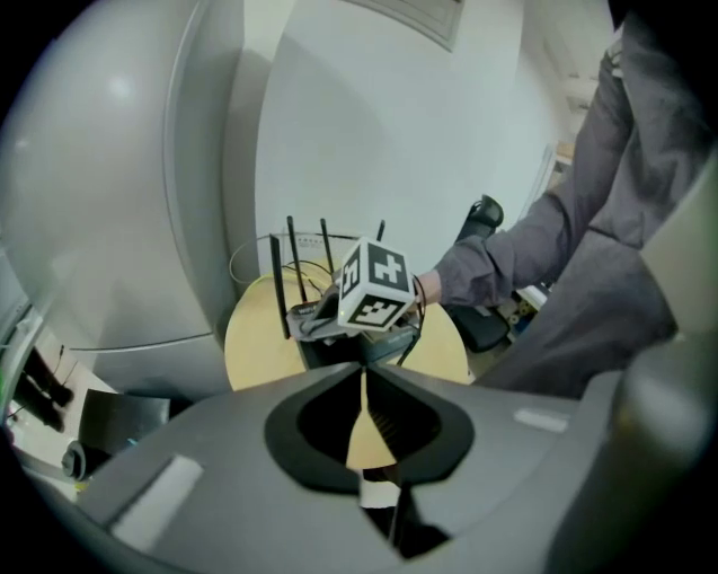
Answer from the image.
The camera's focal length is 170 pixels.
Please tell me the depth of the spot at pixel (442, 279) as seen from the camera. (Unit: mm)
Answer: 210
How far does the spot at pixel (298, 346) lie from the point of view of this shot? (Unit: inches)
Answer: 11.4
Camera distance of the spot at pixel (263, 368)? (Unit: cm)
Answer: 26.5
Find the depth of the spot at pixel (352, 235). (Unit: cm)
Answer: 62.3
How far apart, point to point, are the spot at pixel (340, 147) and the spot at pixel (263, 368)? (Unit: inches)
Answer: 23.5
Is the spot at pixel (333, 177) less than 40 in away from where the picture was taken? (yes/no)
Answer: Yes.
